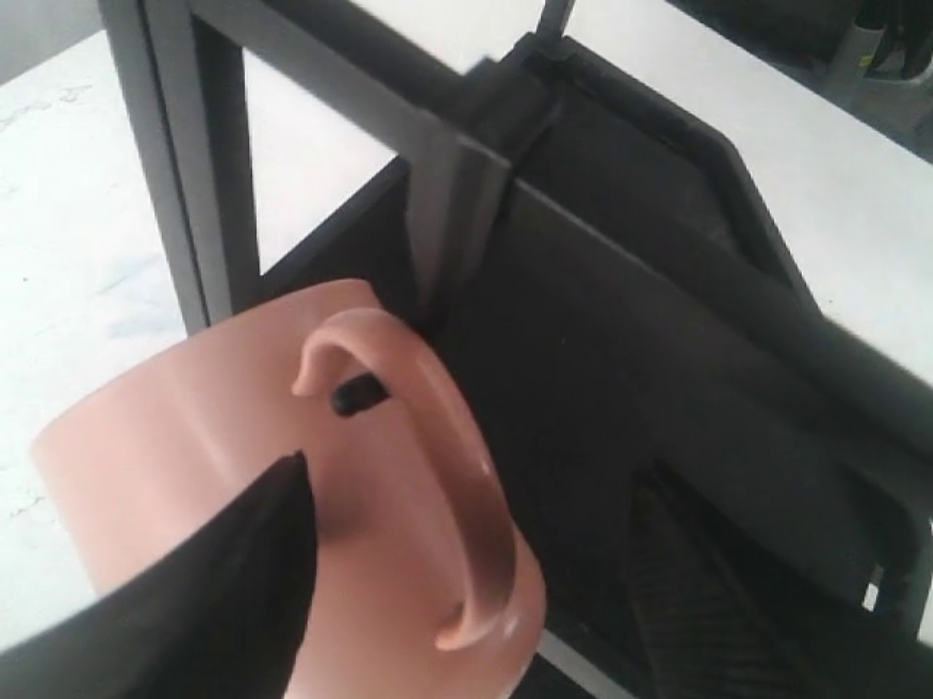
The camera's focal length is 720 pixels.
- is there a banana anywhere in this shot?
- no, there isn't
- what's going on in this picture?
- a gripper's dark fingers are reaching toward a tilted pink mug that's resting against a black rack on a pale surface.
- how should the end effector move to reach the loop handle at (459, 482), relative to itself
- 0.2 centimetres left, 0.8 centimetres up and 0.4 centimetres back to reach the loop handle at (459, 482).
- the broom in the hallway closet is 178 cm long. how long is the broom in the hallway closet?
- the broom is 178 cm long.
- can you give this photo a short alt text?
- a pink mug leaning against a black rack on a white surface, seen between dark gripper fingers.
